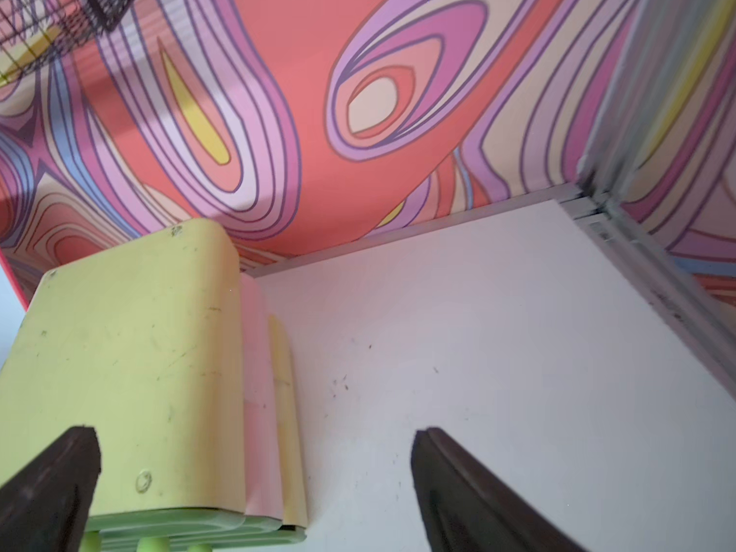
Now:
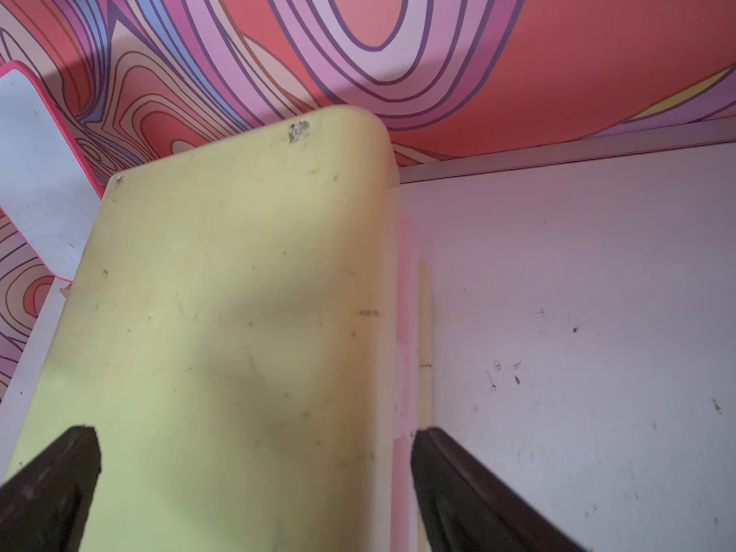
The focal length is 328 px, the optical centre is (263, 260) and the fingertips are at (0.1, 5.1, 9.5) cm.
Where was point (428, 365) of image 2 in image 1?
[288, 384]
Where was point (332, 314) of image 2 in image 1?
[195, 309]
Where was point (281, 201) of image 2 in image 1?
[171, 267]
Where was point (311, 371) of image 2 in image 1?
[185, 336]
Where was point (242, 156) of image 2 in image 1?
[145, 247]
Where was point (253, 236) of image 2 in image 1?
[154, 285]
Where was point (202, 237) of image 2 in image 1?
[121, 294]
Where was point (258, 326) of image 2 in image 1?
[157, 325]
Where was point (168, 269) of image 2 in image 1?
[98, 316]
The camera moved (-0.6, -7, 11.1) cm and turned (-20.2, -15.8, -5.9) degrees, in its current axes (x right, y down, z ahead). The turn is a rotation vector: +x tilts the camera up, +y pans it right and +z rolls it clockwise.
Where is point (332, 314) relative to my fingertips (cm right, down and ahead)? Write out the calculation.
Same point in image 1: (195, 309)
Lens distortion: small
With the camera's turn undone = (195, 309) rotated by (20.2, 15.8, 5.9) degrees = (288, 189)
Disparity in y = 189 - 314 = -125 px
Pixels from centre = 189 - 260 = -71 px
Depth = (focal length · move down - pixels from centre · move ahead) / disparity = (328 · (-7) - (-71) · 11.1) / (-125) = (-2296 - (-788.1)) / (-125) = -1507.9 / (-125) = 12.1 cm
Right of the camera = (x - centre x) · depth / focal length = (332 - 263) · 12.1 / 328 = 2.5 cm
Down from the camera = (y - centre y) · depth / focal length = (314 - 260) · 12.1 / 328 = 2.0 cm
Offset = (right, down, depth) - fingertips = (2.5, 2.0, 12.1) - (0.1, 5.1, 9.5) = (2.4, -3.1, 2.6) cm
Is that point where the fingertips would close? no
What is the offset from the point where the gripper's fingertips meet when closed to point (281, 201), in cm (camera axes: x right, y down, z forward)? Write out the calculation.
Same point in image 1: (171, 267)
Lens distortion: small, but non-square pixels can throw off triangulation
Depth by eye ≈ 15.1 cm
Right of the camera ≈ 0.9 cm
Down from the camera ≈ -2.5 cm
Offset = (right, down, depth) - fingertips = (0.9, -2.5, 15.1) - (0.1, 5.1, 9.5) = (0.8, -7.6, 5.6) cm
Is that point where the fingertips would close? no
